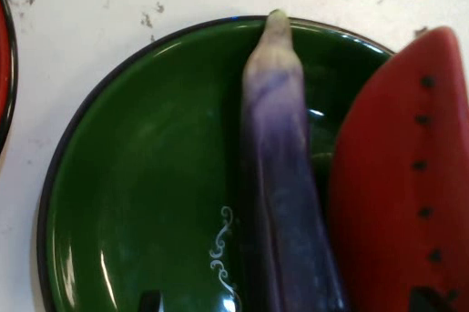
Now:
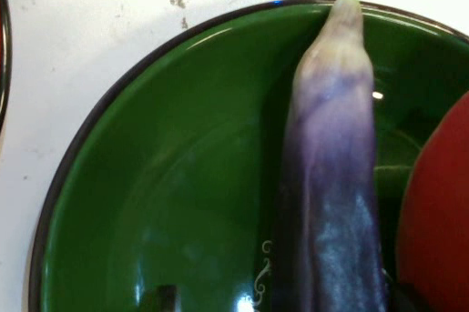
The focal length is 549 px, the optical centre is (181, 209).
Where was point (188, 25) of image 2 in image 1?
[155, 38]
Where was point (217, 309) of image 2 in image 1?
[186, 260]
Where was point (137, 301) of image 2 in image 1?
[122, 255]
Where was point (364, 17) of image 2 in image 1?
[292, 29]
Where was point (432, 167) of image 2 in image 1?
[345, 140]
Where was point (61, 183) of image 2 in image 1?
[59, 159]
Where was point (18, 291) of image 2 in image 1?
[26, 251]
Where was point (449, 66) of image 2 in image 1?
[361, 65]
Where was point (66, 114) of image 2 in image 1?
[60, 112]
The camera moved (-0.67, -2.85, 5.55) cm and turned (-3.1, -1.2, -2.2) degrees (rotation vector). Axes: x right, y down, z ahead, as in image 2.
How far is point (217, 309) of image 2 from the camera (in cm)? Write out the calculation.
Match in image 1: (186, 260)
Lens distortion: small
With the camera's turn undone = (186, 260) rotated by (3.1, 1.2, 2.2) degrees = (196, 231)
Disparity in y = 231 - 309 = -78 px
Pixels from centre = 231 - 209 = 22 px
Depth = (focal length · move down - pixels from centre · move ahead) / disparity = (549 · (-2.85) - 22 · 5.55) / (-78) = (-1564.65 - 122.1) / (-78) = -1686.75 / (-78) = 21.6 cm
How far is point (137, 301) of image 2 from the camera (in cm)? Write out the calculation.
Match in image 1: (122, 255)
Lens distortion: small
With the camera's turn undone = (122, 255) rotated by (3.1, 1.2, 2.2) degrees = (133, 223)
Disparity in y = 223 - 301 = -78 px
Pixels from centre = 223 - 209 = 14 px
Depth = (focal length · move down - pixels from centre · move ahead) / disparity = (549 · (-2.85) - 14 · 5.55) / (-78) = (-1564.65 - 77.7) / (-78) = -1642.35 / (-78) = 21.1 cm
